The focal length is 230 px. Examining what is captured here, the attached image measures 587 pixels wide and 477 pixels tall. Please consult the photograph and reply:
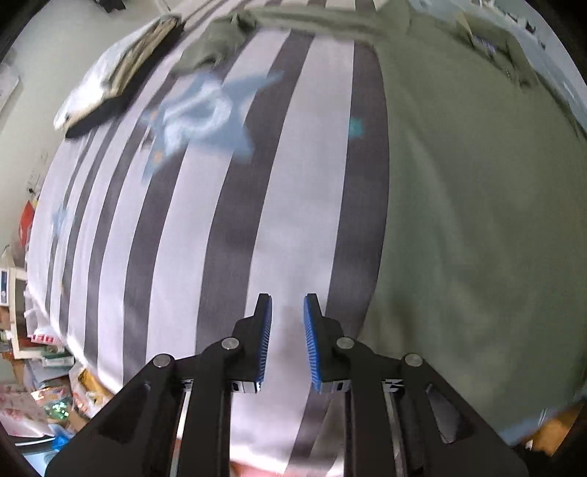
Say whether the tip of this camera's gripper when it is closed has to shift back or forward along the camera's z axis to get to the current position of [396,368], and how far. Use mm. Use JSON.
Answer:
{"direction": "back", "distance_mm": 64}

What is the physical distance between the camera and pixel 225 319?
0.156 metres

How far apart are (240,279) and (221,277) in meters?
0.015

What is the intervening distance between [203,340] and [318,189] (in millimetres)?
145

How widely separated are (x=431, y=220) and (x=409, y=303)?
0.061 metres

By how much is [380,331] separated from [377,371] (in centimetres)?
7.9

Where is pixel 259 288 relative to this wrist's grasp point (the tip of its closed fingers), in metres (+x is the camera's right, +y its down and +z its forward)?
(-0.022, -0.006, 0.025)

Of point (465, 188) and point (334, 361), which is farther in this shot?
point (465, 188)

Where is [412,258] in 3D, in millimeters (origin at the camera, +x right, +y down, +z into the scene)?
(83, 8, 137)

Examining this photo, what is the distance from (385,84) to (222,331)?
27.1 centimetres

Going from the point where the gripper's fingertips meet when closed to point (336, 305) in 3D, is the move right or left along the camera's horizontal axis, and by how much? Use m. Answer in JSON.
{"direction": "right", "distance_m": 0.030}

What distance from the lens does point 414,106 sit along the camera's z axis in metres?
0.156

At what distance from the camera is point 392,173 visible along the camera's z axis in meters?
0.151

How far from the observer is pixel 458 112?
0.141 meters

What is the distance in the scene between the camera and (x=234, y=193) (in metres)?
0.169

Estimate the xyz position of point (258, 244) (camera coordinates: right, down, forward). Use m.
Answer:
(-0.023, -0.002, 0.160)

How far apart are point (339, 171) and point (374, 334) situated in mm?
119

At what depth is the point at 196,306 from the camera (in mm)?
160

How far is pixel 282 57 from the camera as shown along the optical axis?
206 millimetres

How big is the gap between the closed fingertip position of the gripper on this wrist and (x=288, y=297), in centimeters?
2.1

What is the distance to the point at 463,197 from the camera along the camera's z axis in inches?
5.19

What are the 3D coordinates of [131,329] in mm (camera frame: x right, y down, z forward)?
(-154, 79, 167)

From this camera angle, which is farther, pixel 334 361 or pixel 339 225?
pixel 339 225

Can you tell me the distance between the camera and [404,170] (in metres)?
0.149

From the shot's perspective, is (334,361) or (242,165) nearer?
(334,361)
